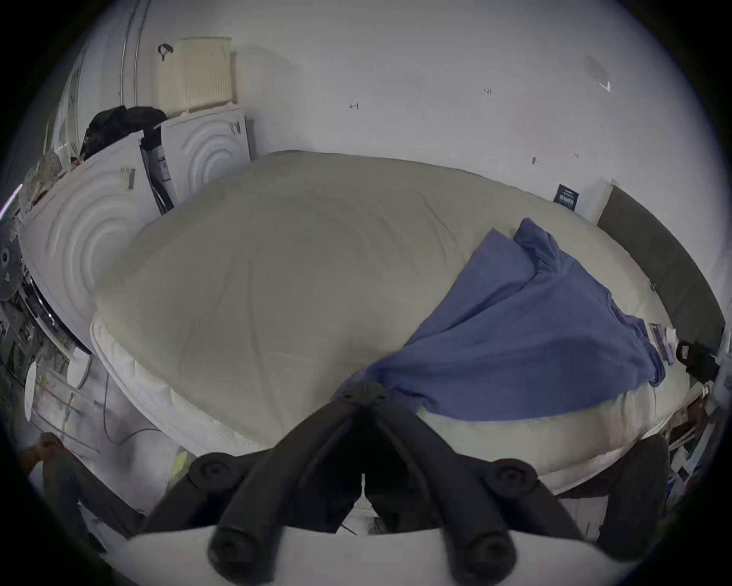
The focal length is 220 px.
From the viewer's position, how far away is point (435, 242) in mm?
375

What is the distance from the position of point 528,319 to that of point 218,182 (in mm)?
1012

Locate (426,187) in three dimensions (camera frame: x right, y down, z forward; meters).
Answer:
(0.189, -0.334, 0.607)

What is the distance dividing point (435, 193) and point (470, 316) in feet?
1.52

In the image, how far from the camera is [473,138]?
31.79 inches

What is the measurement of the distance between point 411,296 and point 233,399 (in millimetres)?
246

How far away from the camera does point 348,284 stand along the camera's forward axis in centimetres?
29.2

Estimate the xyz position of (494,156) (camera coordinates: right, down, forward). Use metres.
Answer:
(0.658, -0.705, 0.839)

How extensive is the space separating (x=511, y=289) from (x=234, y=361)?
383mm

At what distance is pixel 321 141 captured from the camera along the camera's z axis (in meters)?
0.98

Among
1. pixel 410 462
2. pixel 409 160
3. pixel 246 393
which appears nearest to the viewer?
pixel 410 462

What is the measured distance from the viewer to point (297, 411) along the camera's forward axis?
7.00 inches

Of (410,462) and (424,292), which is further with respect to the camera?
(424,292)

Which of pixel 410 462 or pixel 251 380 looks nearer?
pixel 410 462

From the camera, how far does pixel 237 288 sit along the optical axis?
10.96 inches

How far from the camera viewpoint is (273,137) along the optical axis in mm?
980

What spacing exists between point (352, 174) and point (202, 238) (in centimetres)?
49.5

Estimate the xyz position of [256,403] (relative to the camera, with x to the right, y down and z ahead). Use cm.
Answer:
(-10.9, 10.9, 17.9)

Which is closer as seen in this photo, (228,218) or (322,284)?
(322,284)

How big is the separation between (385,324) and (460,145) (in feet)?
3.55

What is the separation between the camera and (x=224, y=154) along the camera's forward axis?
76.8 cm

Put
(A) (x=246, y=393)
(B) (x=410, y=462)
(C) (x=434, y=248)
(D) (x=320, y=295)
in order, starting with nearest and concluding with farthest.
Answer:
(B) (x=410, y=462), (A) (x=246, y=393), (D) (x=320, y=295), (C) (x=434, y=248)

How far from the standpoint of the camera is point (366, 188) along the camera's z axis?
1.783 feet
